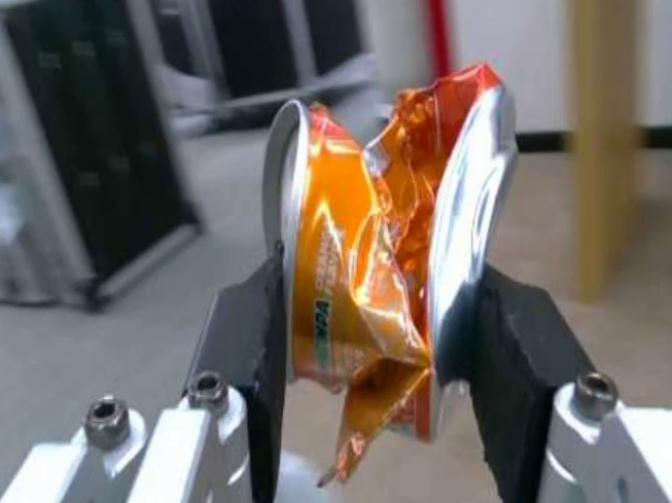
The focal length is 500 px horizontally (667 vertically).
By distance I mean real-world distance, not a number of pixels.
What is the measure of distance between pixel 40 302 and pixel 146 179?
0.610m

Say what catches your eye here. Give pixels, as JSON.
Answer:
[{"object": "crushed orange can", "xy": [366, 268]}]

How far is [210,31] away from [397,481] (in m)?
2.451

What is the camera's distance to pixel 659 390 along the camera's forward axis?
731 millimetres

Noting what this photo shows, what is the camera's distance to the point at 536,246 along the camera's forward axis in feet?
3.732

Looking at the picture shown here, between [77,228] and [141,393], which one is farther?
[77,228]

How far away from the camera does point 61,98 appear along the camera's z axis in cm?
144.8

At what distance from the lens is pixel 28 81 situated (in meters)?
1.365

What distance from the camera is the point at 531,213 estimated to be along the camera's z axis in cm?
126.3

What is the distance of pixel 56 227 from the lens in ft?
4.837

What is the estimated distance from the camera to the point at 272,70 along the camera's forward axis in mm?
2624

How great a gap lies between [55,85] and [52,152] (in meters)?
0.144

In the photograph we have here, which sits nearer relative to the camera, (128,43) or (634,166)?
(634,166)

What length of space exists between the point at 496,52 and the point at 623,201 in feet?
2.040

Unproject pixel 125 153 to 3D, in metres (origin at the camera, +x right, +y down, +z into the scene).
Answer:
(-0.690, -0.238, 1.603)

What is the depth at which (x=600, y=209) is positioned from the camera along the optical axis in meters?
0.889

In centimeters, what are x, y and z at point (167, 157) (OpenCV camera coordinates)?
(-59.0, -24.3, 171.7)

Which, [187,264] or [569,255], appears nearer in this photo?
[569,255]
